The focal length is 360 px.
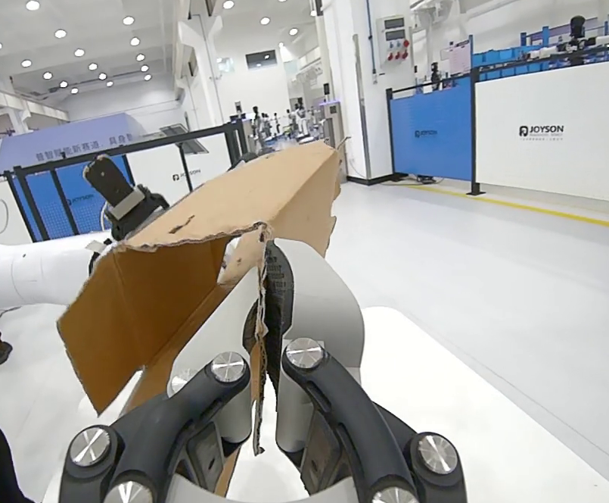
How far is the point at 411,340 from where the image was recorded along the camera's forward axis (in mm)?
608

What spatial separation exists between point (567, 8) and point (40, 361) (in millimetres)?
6452

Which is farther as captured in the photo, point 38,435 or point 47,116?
point 47,116

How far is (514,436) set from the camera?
16.14 inches

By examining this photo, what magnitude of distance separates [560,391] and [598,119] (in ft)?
6.80

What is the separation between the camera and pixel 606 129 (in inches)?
95.73

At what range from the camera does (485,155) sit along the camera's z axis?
131.63 inches

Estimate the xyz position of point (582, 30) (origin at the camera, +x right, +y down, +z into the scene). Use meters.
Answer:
(3.096, -2.456, 4.173)

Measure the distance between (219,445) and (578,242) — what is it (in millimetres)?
2787

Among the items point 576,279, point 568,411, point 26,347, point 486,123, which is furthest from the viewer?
point 486,123

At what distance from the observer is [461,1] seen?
545.4 cm

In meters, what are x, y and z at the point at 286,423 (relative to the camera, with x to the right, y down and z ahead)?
(-0.005, 0.044, 0.092)

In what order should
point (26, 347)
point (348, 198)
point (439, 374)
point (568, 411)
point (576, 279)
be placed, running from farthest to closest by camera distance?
1. point (348, 198)
2. point (26, 347)
3. point (576, 279)
4. point (568, 411)
5. point (439, 374)

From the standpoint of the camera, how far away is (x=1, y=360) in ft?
6.96

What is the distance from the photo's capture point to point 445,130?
12.003 feet

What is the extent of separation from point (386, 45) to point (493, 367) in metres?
3.42

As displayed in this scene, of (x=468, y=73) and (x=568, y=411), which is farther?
(x=468, y=73)

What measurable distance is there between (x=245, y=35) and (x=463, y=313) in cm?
538.9

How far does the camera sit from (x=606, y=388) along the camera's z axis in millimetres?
1251

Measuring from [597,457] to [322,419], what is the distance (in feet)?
4.55

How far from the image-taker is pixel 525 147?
9.782ft

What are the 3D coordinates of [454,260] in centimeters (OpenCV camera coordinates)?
(92.4, 7.3, 235.8)

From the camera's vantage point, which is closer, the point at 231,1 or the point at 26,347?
the point at 26,347
